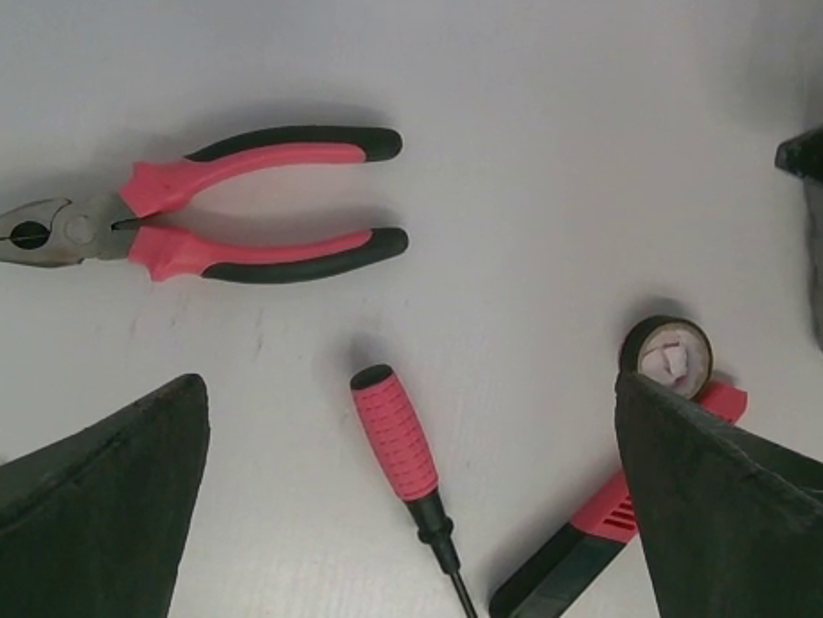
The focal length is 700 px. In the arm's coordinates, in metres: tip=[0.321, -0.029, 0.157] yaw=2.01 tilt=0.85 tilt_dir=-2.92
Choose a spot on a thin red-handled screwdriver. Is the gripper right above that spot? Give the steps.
Thin red-handled screwdriver: pixel (398, 439)
Spot straight below the gripper: (331, 335)
Offset right in the picture ≈ 0.024 m
Offset up in the picture ≈ -0.041 m
Picture right, in the arm's axes = (cos(yaw), sin(yaw)) = (cos(2.01), sin(2.01)) = (-0.425, 0.905)
Picture up, in the arm's axes = (-sin(yaw), cos(yaw)) = (-0.905, -0.425)
Move = offset right · picture right + offset up · picture up = 0.024 · (-0.425, 0.905) + (-0.041) · (-0.905, -0.425) = (0.027, 0.039) m
Target = tip + move = (0.321, -0.029) + (0.027, 0.039) = (0.348, 0.010) m
Distance to move = √(0.027² + 0.039²) = 0.047 m
Lined up (within 0.02 m)? 0.047 ≥ 0.02, so no
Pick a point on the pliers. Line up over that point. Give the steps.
Pliers: pixel (58, 232)
Spot straight below the gripper: (331, 335)
Offset right in the picture ≈ -0.099 m
Offset up in the picture ≈ 0.042 m
Picture right, in the arm's axes = (cos(yaw), sin(yaw)) = (cos(2.01), sin(2.01)) = (-0.425, 0.905)
Picture up, in the arm's axes = (-sin(yaw), cos(yaw)) = (-0.905, -0.425)
Move = offset right · picture right + offset up · picture up = -0.099 · (-0.425, 0.905) + 0.042 · (-0.905, -0.425) = (0.004, -0.107) m
Target = tip + move = (0.321, -0.029) + (0.004, -0.107) = (0.325, -0.136) m
Distance to move = √(0.004² + (-0.107)²) = 0.107 m
Lined up before moving (within 0.02 m)? 0.107 ≥ 0.02, so no
